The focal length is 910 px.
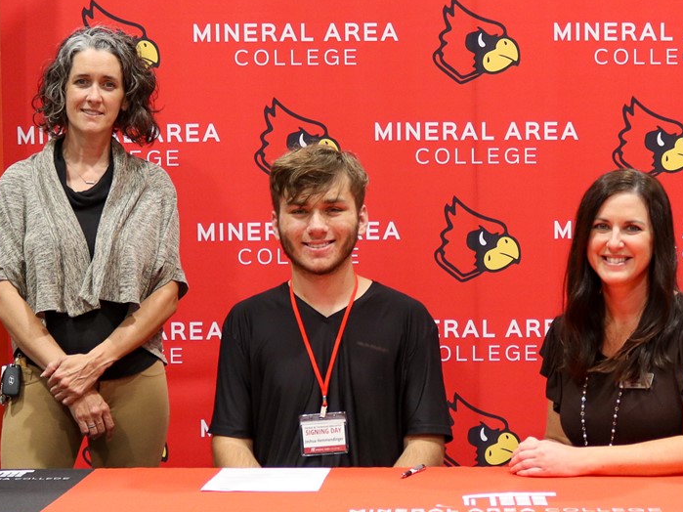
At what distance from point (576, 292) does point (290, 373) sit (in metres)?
0.73

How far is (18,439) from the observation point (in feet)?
8.52

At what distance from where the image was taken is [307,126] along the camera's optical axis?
3.32 m

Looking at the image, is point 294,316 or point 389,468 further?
point 294,316

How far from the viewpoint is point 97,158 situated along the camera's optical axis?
271 centimetres

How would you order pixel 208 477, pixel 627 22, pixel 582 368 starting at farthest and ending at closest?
pixel 627 22
pixel 582 368
pixel 208 477

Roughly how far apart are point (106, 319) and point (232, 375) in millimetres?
535

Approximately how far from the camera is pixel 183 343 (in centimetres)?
335

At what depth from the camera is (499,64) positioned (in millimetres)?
3260

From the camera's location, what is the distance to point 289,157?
2254mm

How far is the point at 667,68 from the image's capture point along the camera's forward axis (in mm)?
3248

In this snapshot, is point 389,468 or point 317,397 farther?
point 317,397

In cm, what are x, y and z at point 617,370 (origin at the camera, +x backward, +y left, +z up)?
(-208, -64, -27)

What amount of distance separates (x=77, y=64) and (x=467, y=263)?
4.95 ft

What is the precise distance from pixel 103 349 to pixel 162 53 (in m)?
1.26

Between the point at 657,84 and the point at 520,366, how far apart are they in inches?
44.9

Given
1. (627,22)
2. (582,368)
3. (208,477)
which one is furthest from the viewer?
(627,22)

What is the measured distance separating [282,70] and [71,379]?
1400mm

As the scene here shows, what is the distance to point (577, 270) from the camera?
2.20 meters

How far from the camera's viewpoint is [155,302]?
2.63m

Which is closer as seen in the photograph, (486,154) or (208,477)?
(208,477)

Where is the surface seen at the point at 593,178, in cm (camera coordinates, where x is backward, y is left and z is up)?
(-328, -92, 28)

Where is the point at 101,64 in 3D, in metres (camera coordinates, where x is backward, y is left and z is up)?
(-2.66, 0.70, 0.56)
